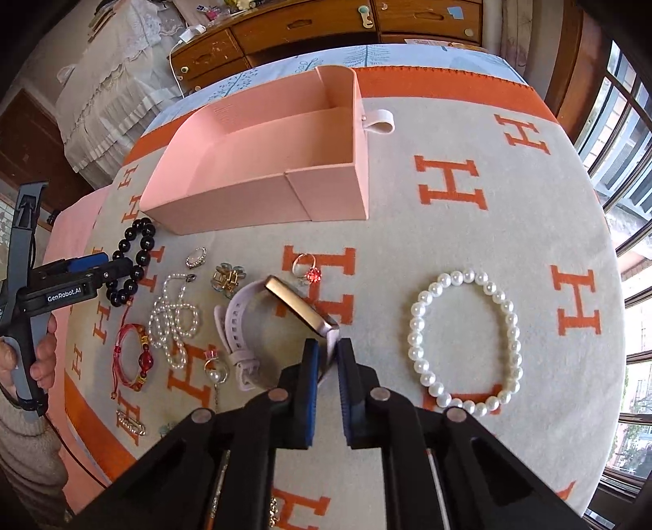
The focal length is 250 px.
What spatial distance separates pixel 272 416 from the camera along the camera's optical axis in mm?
68

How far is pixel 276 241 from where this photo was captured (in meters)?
0.162

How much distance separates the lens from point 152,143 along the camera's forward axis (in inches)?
11.68

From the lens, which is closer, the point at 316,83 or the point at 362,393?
the point at 362,393

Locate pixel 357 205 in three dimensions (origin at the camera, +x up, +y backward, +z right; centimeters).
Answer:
(4.3, -13.6, 1.7)

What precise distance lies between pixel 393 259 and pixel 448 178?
0.238ft

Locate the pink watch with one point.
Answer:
(281, 322)

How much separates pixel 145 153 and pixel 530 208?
499 mm

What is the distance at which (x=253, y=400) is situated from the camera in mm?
73

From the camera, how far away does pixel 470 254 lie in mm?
127

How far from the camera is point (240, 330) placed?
0.139m

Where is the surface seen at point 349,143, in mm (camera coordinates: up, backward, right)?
(106, -172, 17)

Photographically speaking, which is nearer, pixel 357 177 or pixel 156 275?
pixel 357 177

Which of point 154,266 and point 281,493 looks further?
point 154,266

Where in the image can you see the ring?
(308, 269)

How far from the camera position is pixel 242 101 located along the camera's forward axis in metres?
0.183

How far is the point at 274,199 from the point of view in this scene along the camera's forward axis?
0.138 metres

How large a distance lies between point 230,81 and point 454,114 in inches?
14.34

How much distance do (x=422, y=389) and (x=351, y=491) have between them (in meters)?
0.072
